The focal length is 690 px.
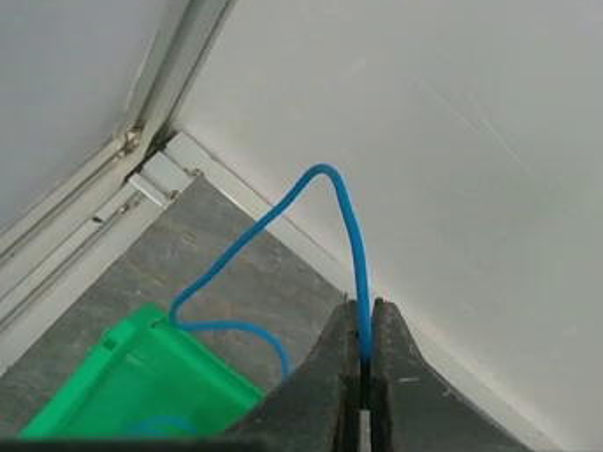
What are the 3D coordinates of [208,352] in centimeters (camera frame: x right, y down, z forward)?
(-6.2, 8.6, 47.5)

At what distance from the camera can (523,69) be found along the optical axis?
0.400 m

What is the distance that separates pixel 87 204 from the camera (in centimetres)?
55.7

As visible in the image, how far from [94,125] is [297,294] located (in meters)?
0.200

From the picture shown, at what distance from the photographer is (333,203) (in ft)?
1.857

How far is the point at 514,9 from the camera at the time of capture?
1.246 feet

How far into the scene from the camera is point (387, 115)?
47.5 centimetres

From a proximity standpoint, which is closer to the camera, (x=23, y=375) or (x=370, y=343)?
(x=370, y=343)

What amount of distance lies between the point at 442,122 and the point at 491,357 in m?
0.237

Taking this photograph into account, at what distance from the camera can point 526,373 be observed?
577 millimetres

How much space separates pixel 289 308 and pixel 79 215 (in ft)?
0.578

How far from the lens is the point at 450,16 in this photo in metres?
0.403

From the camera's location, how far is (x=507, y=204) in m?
0.472

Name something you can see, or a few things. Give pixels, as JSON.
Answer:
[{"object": "blue cable", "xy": [345, 204]}]

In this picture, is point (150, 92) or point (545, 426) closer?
point (150, 92)

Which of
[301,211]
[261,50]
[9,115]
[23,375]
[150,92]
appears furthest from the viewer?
[301,211]

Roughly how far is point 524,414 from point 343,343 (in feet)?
1.809

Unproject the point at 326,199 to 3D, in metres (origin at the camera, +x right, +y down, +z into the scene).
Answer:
(0.021, -0.021, 0.566)
